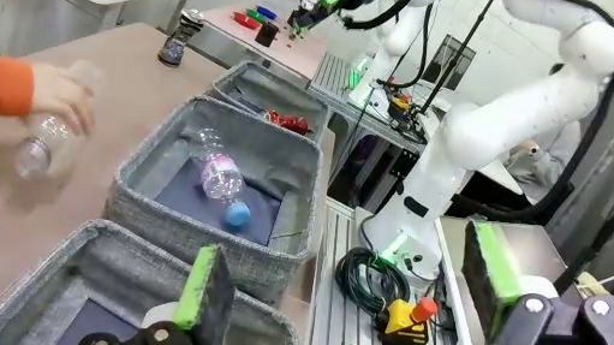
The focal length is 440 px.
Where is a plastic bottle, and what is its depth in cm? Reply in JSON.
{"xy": [221, 177], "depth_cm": 58.4}
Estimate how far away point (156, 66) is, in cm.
87.6
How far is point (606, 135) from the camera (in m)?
3.124
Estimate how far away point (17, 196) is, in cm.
39.6
